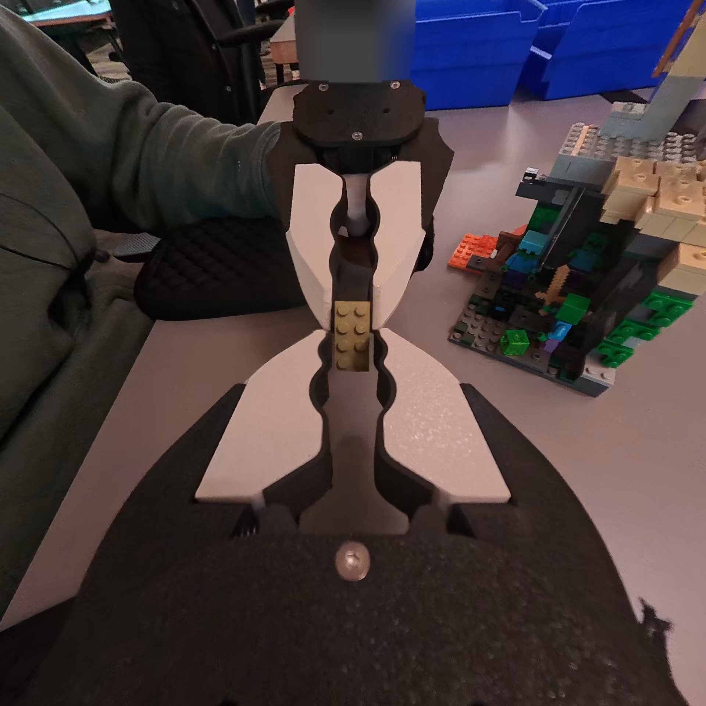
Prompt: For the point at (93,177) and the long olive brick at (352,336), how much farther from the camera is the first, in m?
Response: 0.141

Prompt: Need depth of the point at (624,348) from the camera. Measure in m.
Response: 0.168

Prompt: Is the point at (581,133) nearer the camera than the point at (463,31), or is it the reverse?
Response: point at (581,133)

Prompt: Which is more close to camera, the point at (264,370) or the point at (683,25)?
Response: point at (264,370)

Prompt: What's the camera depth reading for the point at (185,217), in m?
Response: 0.313

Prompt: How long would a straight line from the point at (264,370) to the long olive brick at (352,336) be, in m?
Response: 0.049

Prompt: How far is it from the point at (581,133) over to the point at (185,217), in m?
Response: 0.346

